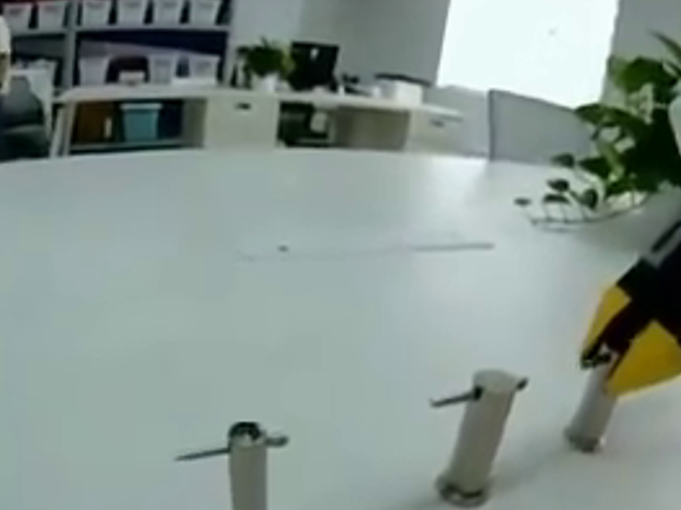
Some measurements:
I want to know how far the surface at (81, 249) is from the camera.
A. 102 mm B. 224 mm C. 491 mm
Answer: C
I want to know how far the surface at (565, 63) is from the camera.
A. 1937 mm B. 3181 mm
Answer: B
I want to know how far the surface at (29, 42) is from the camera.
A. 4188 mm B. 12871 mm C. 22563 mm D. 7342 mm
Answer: A
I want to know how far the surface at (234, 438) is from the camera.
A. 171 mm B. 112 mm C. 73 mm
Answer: A
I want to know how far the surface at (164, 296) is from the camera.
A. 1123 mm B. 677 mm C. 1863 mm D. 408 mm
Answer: D
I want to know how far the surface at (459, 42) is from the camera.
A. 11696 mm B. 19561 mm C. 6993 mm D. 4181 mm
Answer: D
